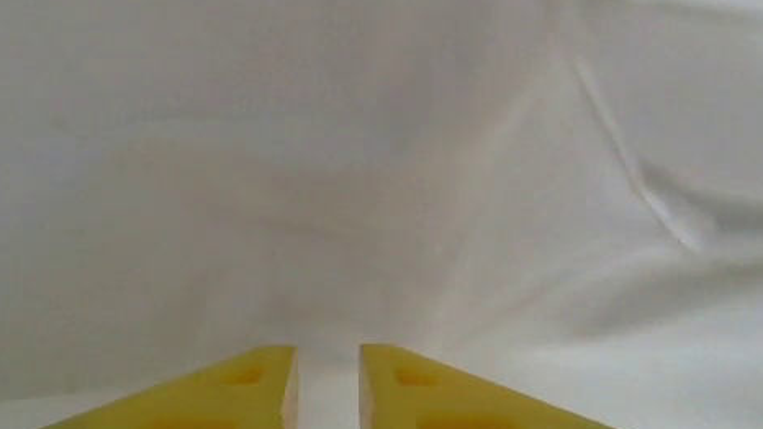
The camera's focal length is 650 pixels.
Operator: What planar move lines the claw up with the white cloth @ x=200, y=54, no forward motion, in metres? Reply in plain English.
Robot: Correction is 0.026 m left and 0.031 m up.
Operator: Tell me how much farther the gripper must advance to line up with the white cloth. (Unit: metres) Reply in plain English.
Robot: 0.056 m from the fingertips.
